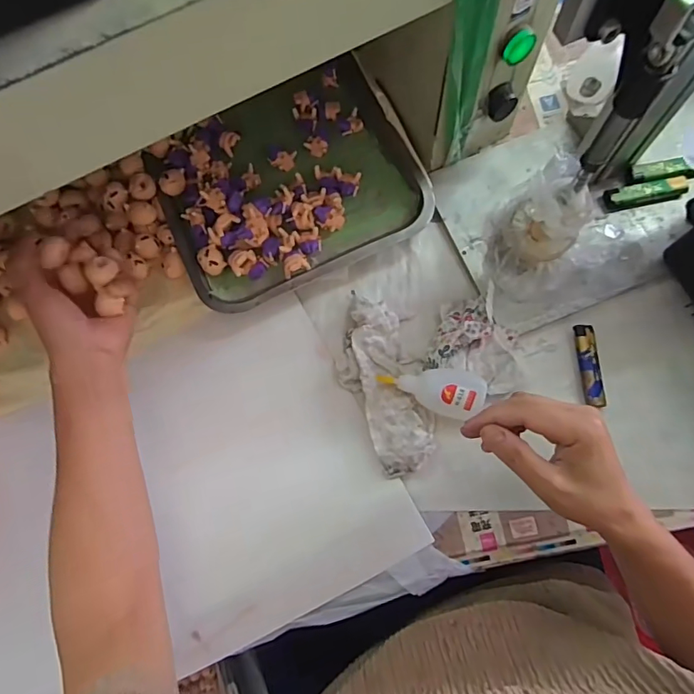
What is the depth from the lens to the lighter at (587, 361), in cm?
46.6
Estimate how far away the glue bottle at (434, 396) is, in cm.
44.8
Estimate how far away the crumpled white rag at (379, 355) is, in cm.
46.1
